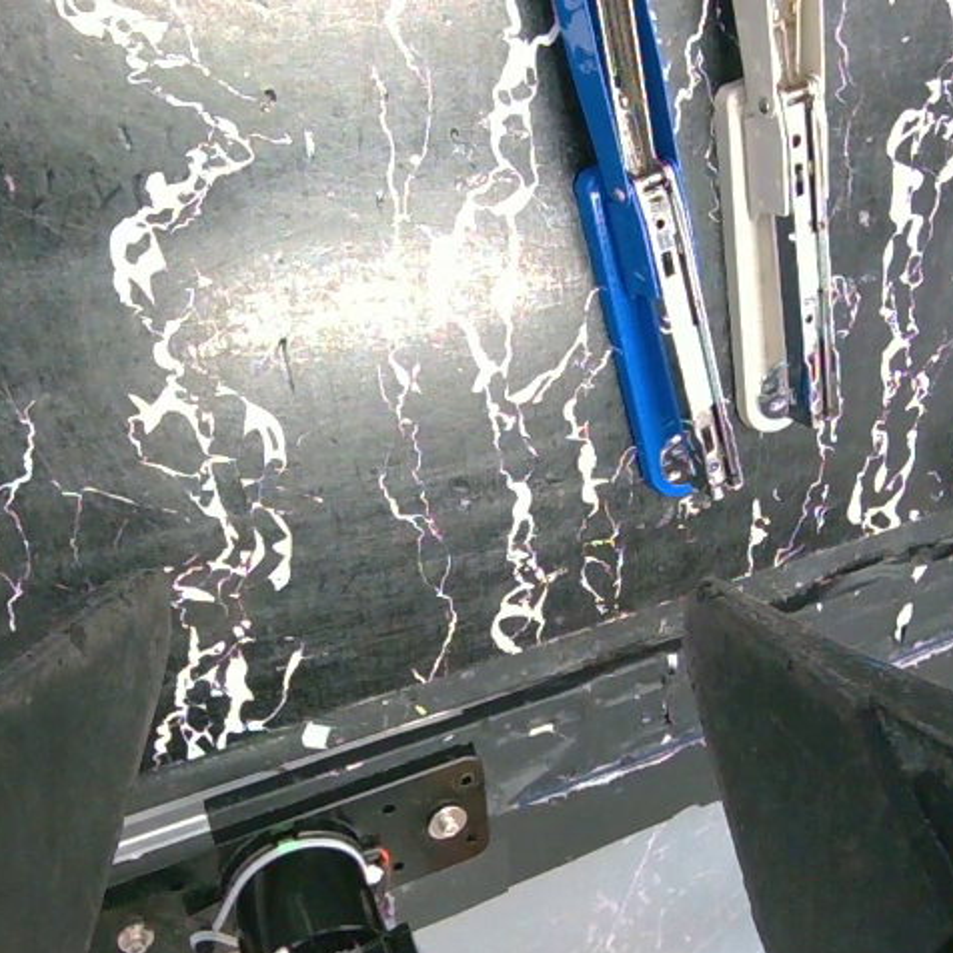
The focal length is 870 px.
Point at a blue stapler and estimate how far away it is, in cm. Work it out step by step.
Location: (631, 205)
Edge pixels: (592, 257), (690, 238)
Size in pixels = √((690 − 592)² + (257 − 238)²) = 100 px
Actual size ≈ 3.6 cm
Depth = focal length × actual size ÷ size in pixels = 870 × 3.6 ÷ 100 = 31.3 cm
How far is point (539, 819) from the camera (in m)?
0.461
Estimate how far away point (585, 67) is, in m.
0.287
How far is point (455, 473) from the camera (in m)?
0.354
